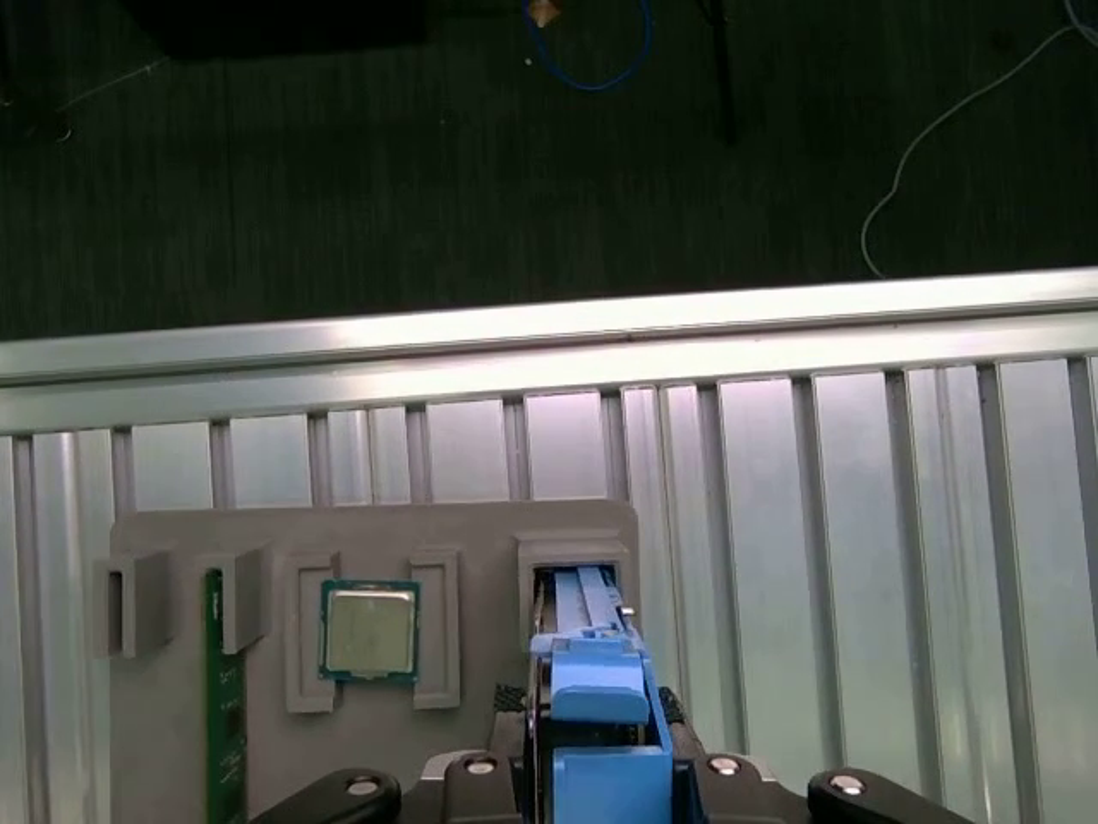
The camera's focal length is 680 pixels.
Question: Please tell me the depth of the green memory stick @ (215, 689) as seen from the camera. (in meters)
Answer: About 0.242 m from the camera.

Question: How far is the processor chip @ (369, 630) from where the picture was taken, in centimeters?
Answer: About 25.2 cm from the camera.

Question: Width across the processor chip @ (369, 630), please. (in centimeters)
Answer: roughly 3.5 cm

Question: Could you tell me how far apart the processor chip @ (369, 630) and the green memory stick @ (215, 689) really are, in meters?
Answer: It's about 0.058 m.

